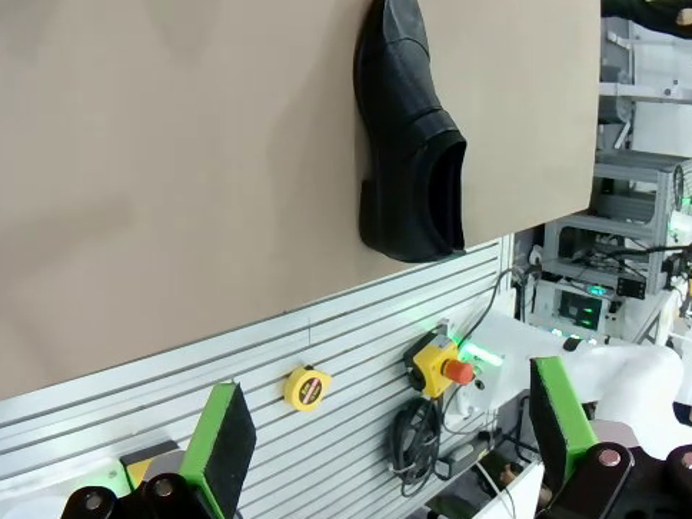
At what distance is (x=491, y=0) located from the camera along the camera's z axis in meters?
0.59

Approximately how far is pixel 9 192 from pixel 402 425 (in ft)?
2.36

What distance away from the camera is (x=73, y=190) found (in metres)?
0.32

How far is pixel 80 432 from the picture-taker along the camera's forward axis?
49.8cm

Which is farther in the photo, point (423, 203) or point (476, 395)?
point (476, 395)

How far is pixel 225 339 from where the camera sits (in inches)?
24.07

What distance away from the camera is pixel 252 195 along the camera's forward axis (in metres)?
0.43

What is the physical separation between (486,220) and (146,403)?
49.0 centimetres

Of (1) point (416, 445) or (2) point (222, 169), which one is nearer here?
(2) point (222, 169)

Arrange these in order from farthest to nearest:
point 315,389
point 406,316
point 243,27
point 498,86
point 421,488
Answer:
point 421,488 → point 406,316 → point 315,389 → point 498,86 → point 243,27

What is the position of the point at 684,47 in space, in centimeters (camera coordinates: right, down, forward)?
(231.6, -144.8, 284.2)

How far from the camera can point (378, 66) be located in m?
0.45

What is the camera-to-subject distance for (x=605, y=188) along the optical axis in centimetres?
254.8

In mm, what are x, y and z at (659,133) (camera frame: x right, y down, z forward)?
(2111, -838, 2999)

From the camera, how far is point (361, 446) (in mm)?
833

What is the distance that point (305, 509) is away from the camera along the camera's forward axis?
772 mm

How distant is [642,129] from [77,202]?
362.7cm

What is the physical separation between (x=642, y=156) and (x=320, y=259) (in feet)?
8.45

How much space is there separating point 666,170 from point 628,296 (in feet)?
2.29

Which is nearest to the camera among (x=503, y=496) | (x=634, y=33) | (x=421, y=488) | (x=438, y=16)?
(x=438, y=16)

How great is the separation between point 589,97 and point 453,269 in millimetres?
413

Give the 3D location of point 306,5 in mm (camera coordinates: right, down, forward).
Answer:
(-37, -221, 417)

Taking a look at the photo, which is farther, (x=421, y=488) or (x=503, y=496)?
(x=503, y=496)
